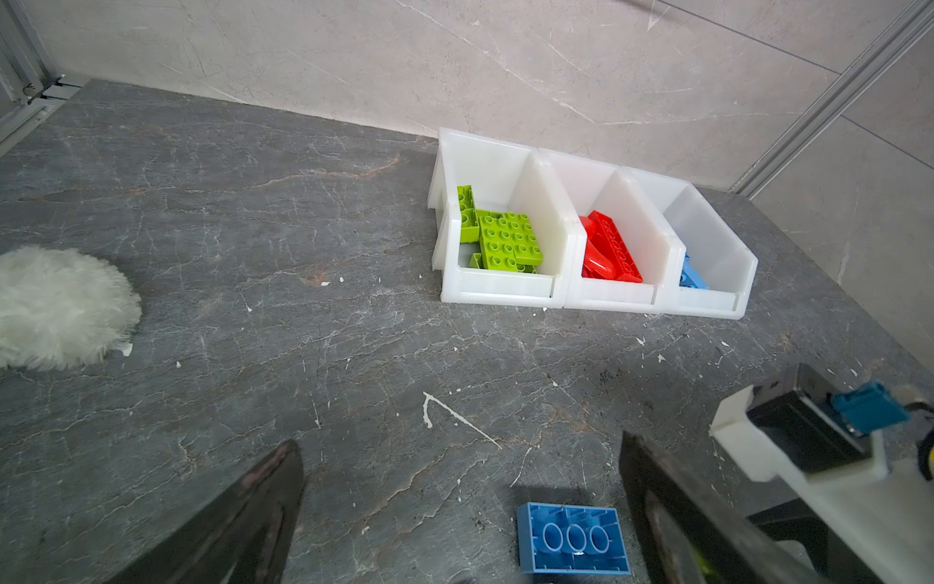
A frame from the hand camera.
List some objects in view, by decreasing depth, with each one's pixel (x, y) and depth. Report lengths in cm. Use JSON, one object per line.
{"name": "white plastic bin", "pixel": [720, 257], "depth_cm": 40.3}
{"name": "white plastic bin", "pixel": [502, 176], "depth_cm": 39.7}
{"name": "blue toy brick", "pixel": [690, 278], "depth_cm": 39.3}
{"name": "white plastic bin", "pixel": [656, 250], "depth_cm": 34.7}
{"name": "green toy brick", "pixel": [527, 251], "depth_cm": 33.1}
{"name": "green toy brick", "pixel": [470, 232], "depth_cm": 32.8}
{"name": "green toy brick", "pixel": [496, 255], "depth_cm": 31.4}
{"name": "blue toy brick", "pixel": [552, 538], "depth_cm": 20.2}

